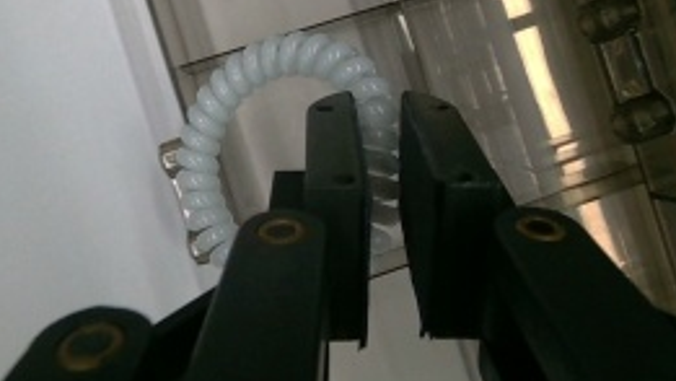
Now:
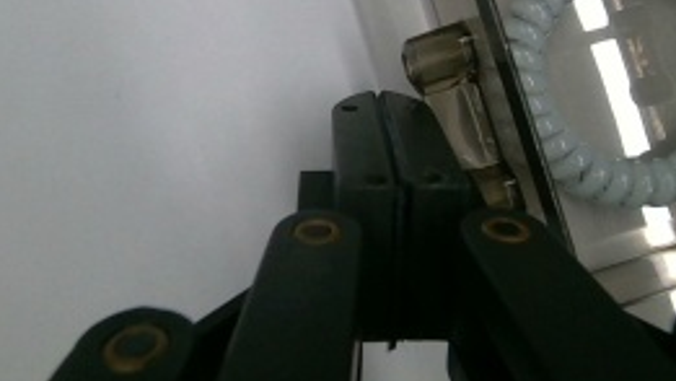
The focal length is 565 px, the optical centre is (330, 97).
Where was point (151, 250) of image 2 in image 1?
[87, 255]
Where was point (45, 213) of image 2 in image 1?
[14, 235]
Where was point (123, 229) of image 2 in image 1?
[68, 242]
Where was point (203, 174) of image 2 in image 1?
[120, 205]
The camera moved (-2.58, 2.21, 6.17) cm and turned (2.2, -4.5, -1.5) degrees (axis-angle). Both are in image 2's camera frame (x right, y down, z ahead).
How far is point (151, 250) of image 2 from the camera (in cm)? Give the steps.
Same point in image 1: (87, 255)
Lens distortion: small
Corrected for the turn = (87, 255) rotated by (-2.2, 4.5, 1.5) degrees = (131, 268)
Parallax in x = 131 - 151 = -20 px
Pixels from centre = 131 - 330 = -199 px
Depth = (focal length * move right - pixels from centre * move ahead) / parallax = (565 * (-2.58) - (-199) * 6.17) / (-20) = (-1457.7 - (-1227.83)) / (-20) = -229.87 / (-20) = 11.5 cm
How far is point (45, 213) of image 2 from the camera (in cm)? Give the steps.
Same point in image 1: (14, 235)
Lens distortion: small
Corrected for the turn = (14, 235) rotated by (-2.2, 4.5, 1.5) degrees = (64, 245)
Parallax in y = 245 - 213 = 32 px
Pixels from centre = 245 - 97 = 148 px
Depth = (focal length * move down - pixels from centre * move ahead) / parallax = (565 * 2.21 - 148 * 6.17) / 32 = (1248.65 - 913.16) / 32 = 335.49 / 32 = 10.5 cm
